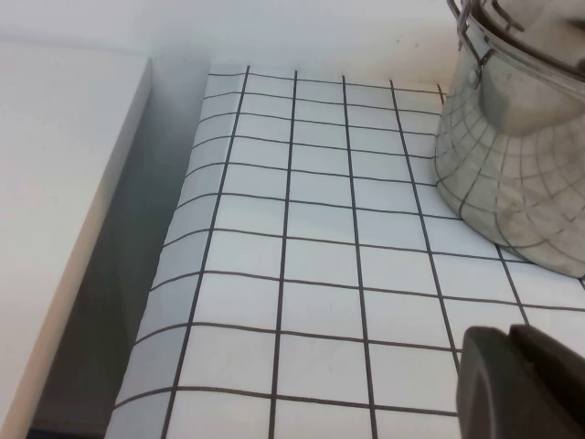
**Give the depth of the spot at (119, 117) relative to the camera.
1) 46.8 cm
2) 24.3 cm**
1

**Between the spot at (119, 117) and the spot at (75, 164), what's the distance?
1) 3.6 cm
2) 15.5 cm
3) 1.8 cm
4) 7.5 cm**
4

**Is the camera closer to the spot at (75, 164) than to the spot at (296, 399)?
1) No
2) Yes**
1

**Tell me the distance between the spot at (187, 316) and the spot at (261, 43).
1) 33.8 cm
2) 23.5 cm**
1

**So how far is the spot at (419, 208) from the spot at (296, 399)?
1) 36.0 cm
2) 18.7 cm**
2

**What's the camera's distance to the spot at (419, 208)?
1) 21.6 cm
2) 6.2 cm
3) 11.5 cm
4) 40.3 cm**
4

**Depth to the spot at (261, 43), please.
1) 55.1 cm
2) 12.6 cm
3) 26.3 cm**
1

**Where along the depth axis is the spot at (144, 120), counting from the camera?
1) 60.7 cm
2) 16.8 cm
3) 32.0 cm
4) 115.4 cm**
1

